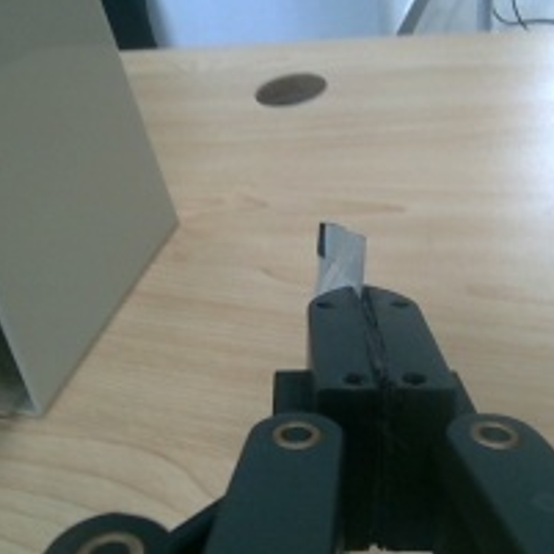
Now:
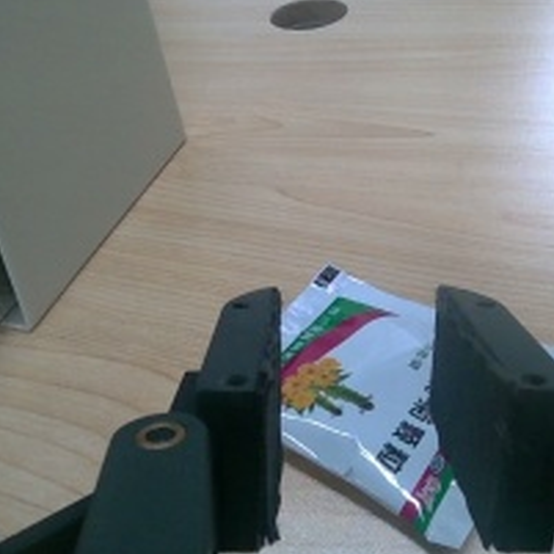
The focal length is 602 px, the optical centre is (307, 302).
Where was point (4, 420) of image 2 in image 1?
[18, 504]
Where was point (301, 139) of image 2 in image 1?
[285, 217]
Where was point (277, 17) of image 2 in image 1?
[261, 94]
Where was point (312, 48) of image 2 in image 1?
[295, 124]
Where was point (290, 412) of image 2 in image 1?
hidden
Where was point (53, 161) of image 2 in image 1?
[57, 262]
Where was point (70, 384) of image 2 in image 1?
[77, 467]
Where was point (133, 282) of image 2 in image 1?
[133, 366]
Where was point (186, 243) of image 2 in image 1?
[180, 326]
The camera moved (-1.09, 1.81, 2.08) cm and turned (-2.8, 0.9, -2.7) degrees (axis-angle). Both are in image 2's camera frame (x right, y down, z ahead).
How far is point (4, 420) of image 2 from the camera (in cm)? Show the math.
Same point in image 1: (18, 504)
Lens distortion: small
Without the rotation = (18, 504) rotated by (2.8, -0.9, 2.7) degrees = (2, 459)
Disparity in y = 459 − 420 = 39 px
Pixels from centre = 459 − 302 = 157 px
Depth = (focal length × move down − pixels from centre × move ahead) / disparity = (602 × 1.81 − 157 × 2.08) / 39 = (1089.62 − 326.56) / 39 = 763.06 / 39 = 19.6 cm
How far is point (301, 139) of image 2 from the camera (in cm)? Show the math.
Same point in image 1: (285, 217)
Lens distortion: small
Without the rotation = (285, 217) rotated by (2.8, -0.9, 2.7) degrees = (280, 186)
Disparity in y = 186 − 139 = 47 px
Pixels from centre = 186 − 302 = -116 px
Depth = (focal length × move down − pixels from centre × move ahead) / disparity = (602 × 1.81 − (-116) × 2.08) / 47 = (1089.62 − (-241.28)) / 47 = 1330.9 / 47 = 28.3 cm
